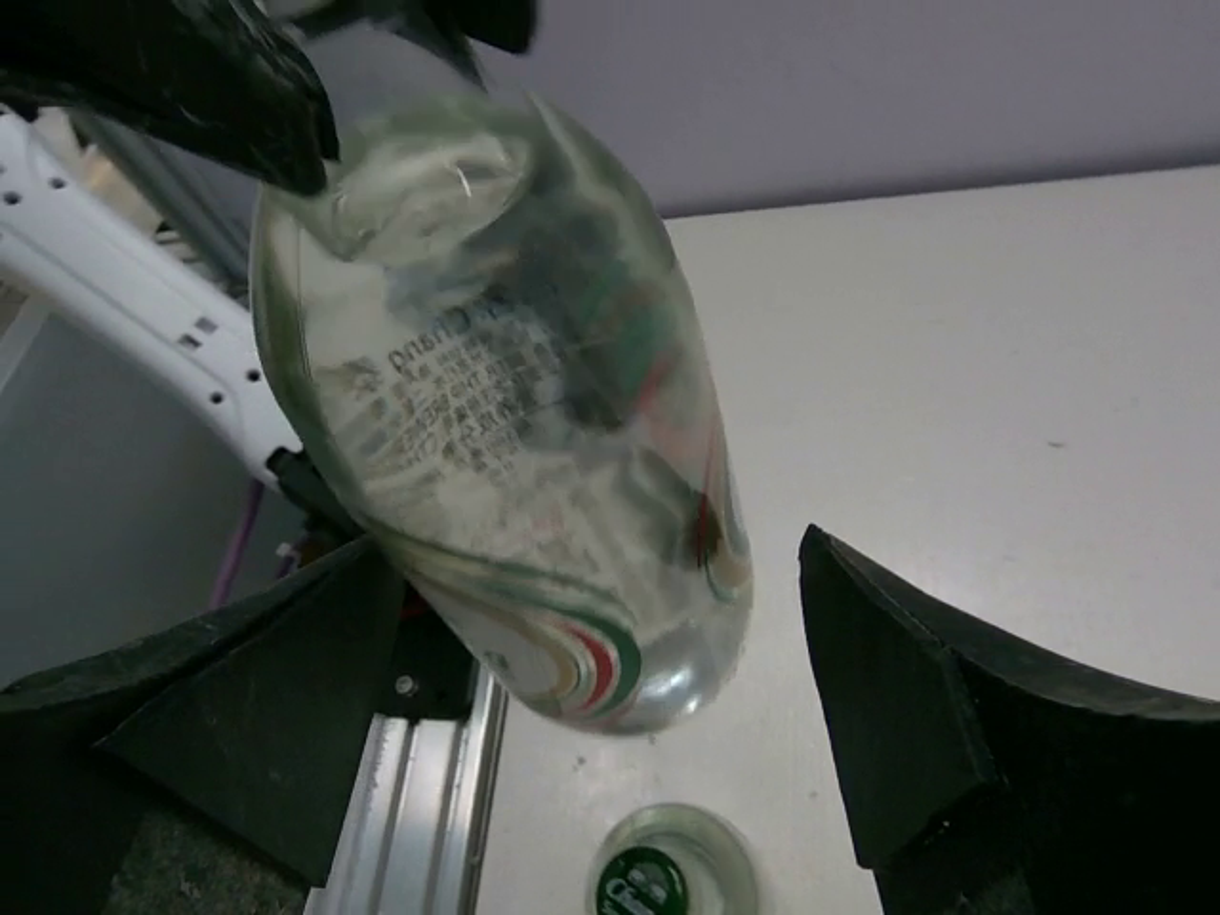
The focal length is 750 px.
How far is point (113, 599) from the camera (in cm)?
51.2
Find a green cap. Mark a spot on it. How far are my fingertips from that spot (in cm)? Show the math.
Where the fingertips would meet: at (598, 546), depth ~ 14.9 cm
Green cap: at (641, 881), depth ~ 20.9 cm
Forward = object depth - fingertip depth = 20.9 - 14.9 = 6.0 cm
Right of the fingertips ~ 1.0 cm
Down from the fingertips ~ 10.2 cm
Distance = sqrt(forward**2 + right**2 + down**2) = sqrt(6.0**2 + 1.0**2 + 10.2**2) = 11.9 cm
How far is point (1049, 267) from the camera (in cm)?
49.4
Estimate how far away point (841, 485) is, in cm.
44.3
